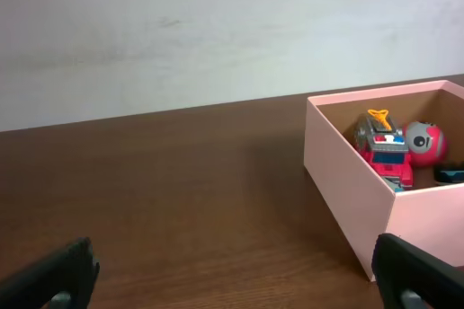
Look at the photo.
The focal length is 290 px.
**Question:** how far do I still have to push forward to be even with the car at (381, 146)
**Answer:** Around 21.5 centimetres

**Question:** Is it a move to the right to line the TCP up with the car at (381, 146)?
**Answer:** Yes

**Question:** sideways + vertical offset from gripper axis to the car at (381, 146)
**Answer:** Right 15.8 centimetres, then down 6.7 centimetres

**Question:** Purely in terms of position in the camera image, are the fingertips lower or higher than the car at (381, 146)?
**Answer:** Lower

